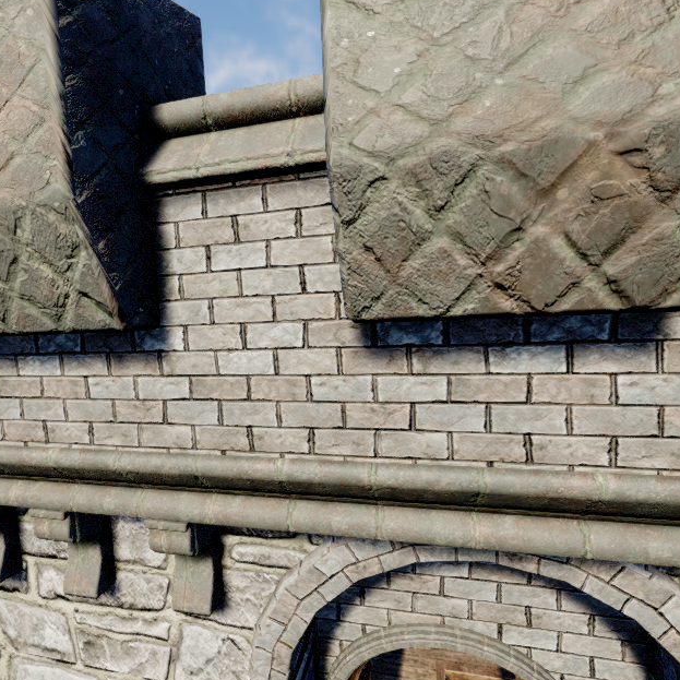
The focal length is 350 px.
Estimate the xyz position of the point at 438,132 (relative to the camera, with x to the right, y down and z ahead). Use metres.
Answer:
(0.34, -0.72, 1.21)

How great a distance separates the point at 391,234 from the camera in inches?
54.6

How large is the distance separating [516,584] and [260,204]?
360 centimetres

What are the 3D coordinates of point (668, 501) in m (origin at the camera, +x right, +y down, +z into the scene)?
(1.49, 0.73, 1.58)

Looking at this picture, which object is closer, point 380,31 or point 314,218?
point 380,31

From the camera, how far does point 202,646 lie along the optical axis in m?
2.85

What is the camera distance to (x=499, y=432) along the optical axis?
1.76 metres

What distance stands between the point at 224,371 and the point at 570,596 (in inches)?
132

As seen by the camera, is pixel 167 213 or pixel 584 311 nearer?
pixel 584 311

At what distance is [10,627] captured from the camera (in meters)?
3.28

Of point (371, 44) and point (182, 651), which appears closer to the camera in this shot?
point (371, 44)

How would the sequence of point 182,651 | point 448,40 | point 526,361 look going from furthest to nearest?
point 182,651
point 526,361
point 448,40

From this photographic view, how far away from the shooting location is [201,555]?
2614 mm

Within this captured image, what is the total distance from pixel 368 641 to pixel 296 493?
2.24 metres

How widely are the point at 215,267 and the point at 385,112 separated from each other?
123 centimetres

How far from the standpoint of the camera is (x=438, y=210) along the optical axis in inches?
51.8

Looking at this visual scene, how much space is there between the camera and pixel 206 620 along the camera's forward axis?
2.82m

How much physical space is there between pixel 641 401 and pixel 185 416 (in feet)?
7.87

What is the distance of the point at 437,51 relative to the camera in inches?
46.8

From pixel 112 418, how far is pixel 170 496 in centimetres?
64

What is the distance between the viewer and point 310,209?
1.86m

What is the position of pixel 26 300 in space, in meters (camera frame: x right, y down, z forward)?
(-1.67, -0.21, 1.87)

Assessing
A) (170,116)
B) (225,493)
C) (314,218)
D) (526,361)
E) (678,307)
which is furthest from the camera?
(225,493)
